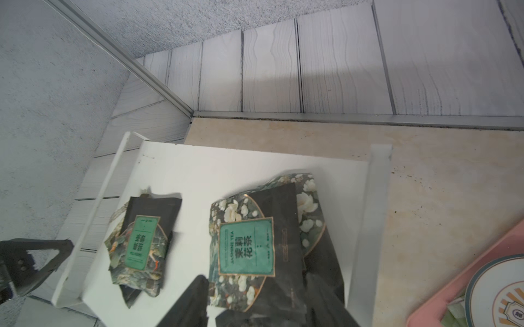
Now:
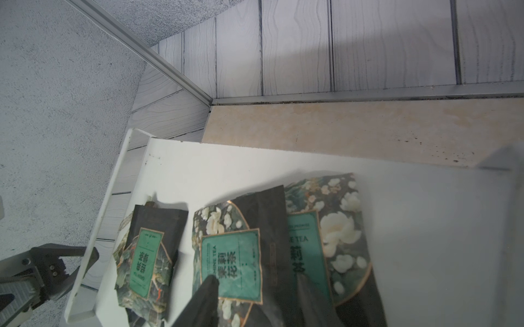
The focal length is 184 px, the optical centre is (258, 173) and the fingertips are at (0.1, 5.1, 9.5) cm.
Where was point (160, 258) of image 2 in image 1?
[157, 236]
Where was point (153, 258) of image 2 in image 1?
[150, 237]
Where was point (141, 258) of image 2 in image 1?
[138, 239]
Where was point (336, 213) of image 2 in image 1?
[300, 193]
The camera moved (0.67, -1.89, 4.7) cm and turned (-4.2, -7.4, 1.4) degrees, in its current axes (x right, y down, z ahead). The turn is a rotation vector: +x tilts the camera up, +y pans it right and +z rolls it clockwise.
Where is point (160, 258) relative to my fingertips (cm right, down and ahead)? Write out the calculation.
Match in image 1: (157, 236)
Lens distortion: small
With the camera's turn undone = (157, 236) rotated by (4.2, 7.4, -1.4) degrees = (189, 220)
Shift in y = 220 - 258 = -38 px
Pixels from centre = 220 - 173 = 47 px
Depth = (focal length · move down - pixels from centre · move ahead) / shift = (184 · (-1.89) - 47 · 4.7) / (-38) = (-347.76 - 220.9) / (-38) = -568.66 / (-38) = 15.0 cm
Right of the camera ≈ -8.0 cm
Down from the camera ≈ 6.4 cm
From the fingertips = (right, down, depth) - fingertips = (-8.0, 6.4, 15.0) - (0.1, 5.1, 9.5) = (-8.1, 1.3, 5.5) cm
Would closing now pinch that exact spot? no
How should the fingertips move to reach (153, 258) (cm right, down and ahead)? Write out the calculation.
Match in image 1: (150, 237)
Lens distortion: small
With the camera's turn undone = (150, 237) rotated by (4.2, 7.4, -1.4) degrees = (183, 221)
Shift in y = 221 - 258 = -37 px
Pixels from centre = 221 - 173 = 48 px
Depth = (focal length · move down - pixels from centre · move ahead) / shift = (184 · (-1.89) - 48 · 4.7) / (-37) = (-347.76 - 225.6) / (-37) = -573.36 / (-37) = 15.5 cm
Right of the camera ≈ -8.9 cm
Down from the camera ≈ 6.6 cm
From the fingertips = (right, down, depth) - fingertips = (-8.9, 6.6, 15.5) - (0.1, 5.1, 9.5) = (-9.0, 1.5, 6.0) cm
Would closing now pinch that exact spot? no
